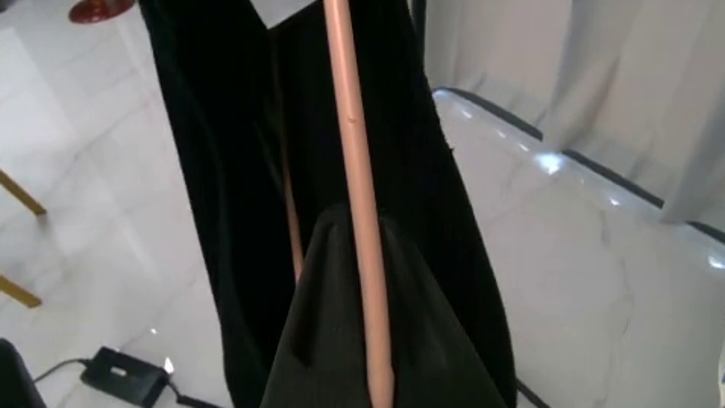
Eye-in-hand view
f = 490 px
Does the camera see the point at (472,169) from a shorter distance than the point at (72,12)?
Yep.
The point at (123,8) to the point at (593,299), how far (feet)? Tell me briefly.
Around 8.9 feet.
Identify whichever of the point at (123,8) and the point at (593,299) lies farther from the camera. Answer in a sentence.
The point at (123,8) lies farther out.
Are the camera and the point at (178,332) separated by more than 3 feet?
Yep.
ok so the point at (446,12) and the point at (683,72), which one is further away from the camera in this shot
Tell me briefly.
The point at (446,12).
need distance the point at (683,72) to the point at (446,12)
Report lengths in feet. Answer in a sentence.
They're about 2.4 feet apart.
